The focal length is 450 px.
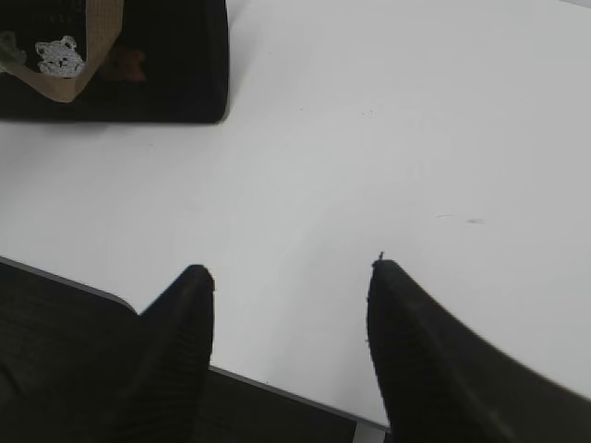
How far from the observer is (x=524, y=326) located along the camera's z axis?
350 mm

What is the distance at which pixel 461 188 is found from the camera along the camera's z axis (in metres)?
0.41

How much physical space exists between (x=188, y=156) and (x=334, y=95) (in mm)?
160

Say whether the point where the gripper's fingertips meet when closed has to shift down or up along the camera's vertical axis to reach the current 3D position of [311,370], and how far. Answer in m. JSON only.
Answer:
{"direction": "down", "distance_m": 0.092}

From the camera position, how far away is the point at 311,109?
0.45 meters

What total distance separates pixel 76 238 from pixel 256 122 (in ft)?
0.61

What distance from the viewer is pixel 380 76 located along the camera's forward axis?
47.9cm

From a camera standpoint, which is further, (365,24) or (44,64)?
(365,24)

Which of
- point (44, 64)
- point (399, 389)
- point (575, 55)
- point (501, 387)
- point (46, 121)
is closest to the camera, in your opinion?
point (501, 387)

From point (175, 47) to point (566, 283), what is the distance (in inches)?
14.34

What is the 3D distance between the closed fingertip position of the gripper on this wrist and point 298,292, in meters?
0.23

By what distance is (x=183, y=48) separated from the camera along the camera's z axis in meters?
0.36

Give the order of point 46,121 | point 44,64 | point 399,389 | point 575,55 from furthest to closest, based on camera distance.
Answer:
1. point 575,55
2. point 46,121
3. point 44,64
4. point 399,389

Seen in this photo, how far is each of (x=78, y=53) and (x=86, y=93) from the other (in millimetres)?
43

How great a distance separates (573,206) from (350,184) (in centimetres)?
20.2

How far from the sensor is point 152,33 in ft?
1.12

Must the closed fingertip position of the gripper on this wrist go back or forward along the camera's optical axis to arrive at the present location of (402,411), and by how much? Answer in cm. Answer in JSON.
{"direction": "back", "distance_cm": 2.6}

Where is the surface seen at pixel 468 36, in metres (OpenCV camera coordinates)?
(0.195, -0.193, 0.522)

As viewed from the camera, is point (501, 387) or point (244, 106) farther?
point (244, 106)

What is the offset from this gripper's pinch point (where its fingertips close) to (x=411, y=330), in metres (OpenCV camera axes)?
(0.023, -0.001, -0.033)

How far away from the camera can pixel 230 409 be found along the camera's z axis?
3.301ft

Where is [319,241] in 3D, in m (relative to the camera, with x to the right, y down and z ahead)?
(0.018, 0.030, 0.375)

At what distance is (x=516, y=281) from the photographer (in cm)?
36.9

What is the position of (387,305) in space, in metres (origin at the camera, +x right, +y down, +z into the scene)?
(0.020, 0.023, 0.103)

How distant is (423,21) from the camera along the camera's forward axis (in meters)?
0.53

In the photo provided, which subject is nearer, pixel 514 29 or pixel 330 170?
pixel 330 170

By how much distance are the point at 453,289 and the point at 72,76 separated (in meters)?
0.35
